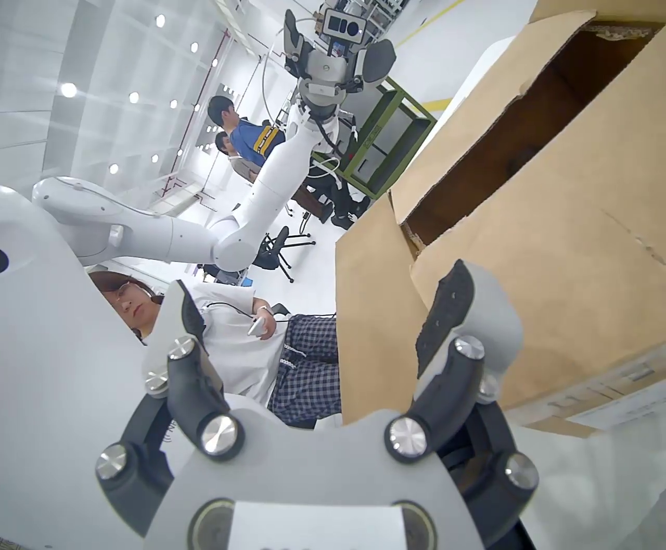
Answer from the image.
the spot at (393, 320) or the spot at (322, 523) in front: the spot at (322, 523)
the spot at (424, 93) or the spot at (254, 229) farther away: the spot at (424, 93)
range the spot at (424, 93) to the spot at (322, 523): 115 inches
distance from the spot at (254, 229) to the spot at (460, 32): 119 inches
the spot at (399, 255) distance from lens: 11 inches
